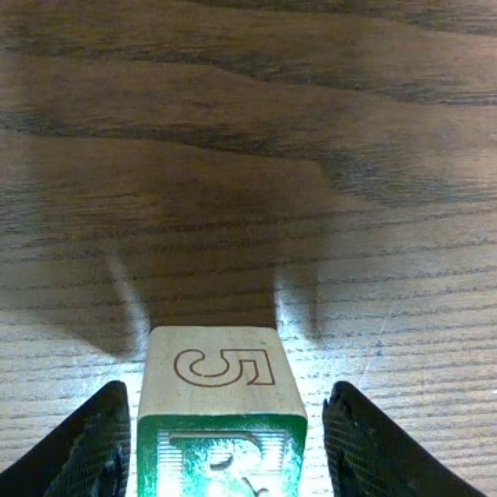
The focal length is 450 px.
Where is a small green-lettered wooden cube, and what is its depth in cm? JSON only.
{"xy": [222, 416], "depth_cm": 7.8}
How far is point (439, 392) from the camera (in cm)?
11.7
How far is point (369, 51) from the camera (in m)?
0.09
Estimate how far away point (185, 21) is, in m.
0.08
